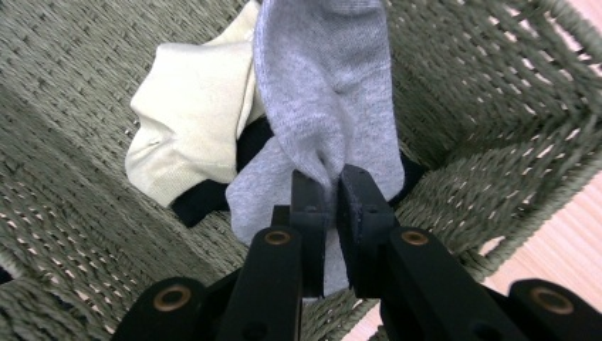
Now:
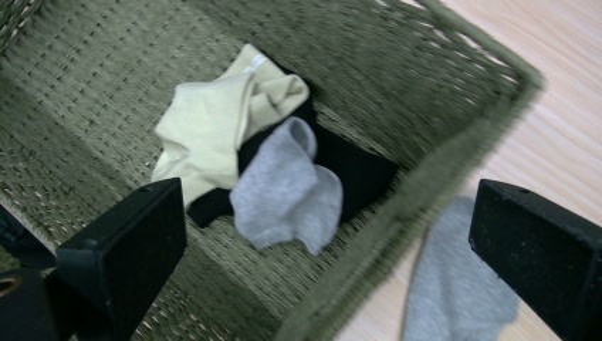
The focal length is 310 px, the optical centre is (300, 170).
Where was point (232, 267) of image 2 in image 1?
[222, 266]
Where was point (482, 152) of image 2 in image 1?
[567, 191]
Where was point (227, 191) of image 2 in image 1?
[223, 185]
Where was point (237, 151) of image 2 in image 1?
[236, 140]
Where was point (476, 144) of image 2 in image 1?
[554, 175]
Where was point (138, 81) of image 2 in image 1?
[104, 33]
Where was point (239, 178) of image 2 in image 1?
[238, 173]
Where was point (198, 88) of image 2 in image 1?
[186, 53]
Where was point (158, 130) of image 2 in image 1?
[134, 102]
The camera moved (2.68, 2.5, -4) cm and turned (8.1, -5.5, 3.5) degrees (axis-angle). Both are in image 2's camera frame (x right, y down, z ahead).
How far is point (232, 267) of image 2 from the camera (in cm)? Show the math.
Match in image 1: (222, 266)
Lens distortion: small
Without the rotation = (222, 266) rotated by (-8.1, 5.5, -3.5) degrees = (257, 318)
Disparity in y = 318 − 267 = 51 px
Pixels from centre = 318 − 170 = 148 px
Depth = (focal length × move down − pixels from centre × move ahead) / disparity = (310 × 2.5 − 148 × (-4)) / 51 = (775 − (-592)) / 51 = 1367 / 51 = 26.8 cm
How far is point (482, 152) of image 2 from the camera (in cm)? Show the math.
Match in image 1: (567, 191)
Lens distortion: small
Without the rotation = (567, 191) rotated by (-8.1, 5.5, -3.5) degrees = (631, 221)
Disparity in x = 631 − 482 = 149 px
Pixels from centre = 631 − 300 = 331 px
Depth = (focal length × move right − pixels from centre × move ahead) / disparity = (310 × 2.68 − 331 × (-4)) / 149 = (830.8 − (-1324)) / 149 = 2154.8 / 149 = 14.5 cm
